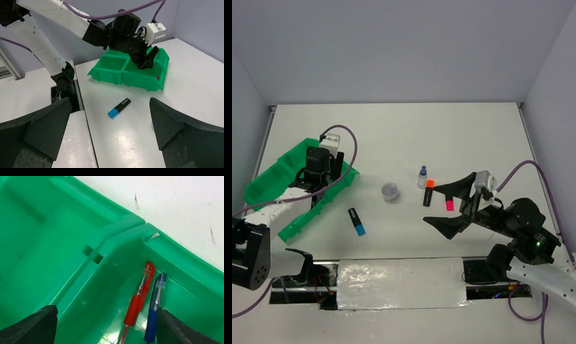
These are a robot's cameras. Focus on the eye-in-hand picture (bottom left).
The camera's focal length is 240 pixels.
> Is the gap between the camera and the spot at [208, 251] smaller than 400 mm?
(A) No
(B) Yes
B
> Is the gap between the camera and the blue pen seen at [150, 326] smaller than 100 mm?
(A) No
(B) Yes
A
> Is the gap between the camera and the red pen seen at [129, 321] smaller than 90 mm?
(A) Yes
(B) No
B
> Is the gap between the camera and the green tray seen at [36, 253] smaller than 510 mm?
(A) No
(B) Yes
B
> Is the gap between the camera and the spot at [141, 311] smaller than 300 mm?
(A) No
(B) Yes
B
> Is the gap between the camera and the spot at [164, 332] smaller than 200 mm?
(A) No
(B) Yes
B
